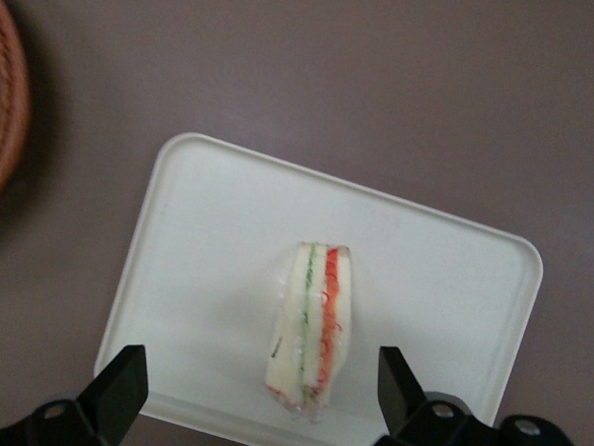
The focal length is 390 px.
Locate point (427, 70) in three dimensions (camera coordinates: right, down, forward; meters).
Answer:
(0.125, -0.145, 0.375)

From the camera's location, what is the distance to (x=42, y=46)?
36.0cm

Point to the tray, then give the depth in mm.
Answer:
(211, 241), 371 mm

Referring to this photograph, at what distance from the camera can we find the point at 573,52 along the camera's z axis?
0.379 metres

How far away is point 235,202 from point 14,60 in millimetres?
205

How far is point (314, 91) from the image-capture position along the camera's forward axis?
0.372 meters

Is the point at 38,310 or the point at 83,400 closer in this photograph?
the point at 83,400

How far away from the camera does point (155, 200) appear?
0.367 m

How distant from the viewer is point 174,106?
0.368 metres

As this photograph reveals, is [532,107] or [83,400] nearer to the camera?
[83,400]

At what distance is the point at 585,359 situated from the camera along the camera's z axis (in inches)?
15.23

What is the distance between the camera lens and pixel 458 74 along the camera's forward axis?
37.6 cm

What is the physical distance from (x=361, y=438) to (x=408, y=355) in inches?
3.69

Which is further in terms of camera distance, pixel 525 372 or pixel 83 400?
pixel 525 372

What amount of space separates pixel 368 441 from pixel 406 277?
0.165 m

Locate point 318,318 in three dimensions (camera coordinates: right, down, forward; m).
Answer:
(0.019, 0.086, 0.354)

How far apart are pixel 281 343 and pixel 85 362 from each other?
0.190 meters

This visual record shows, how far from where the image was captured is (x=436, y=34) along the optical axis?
37.4 centimetres
